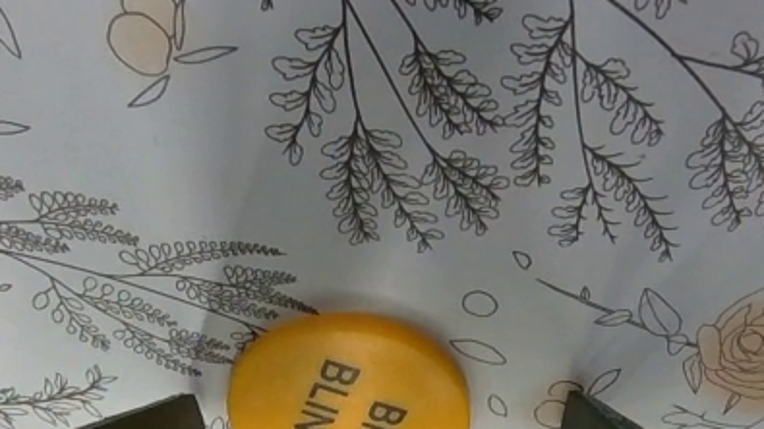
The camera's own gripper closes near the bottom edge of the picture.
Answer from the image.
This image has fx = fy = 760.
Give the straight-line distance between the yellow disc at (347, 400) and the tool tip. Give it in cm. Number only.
0.7

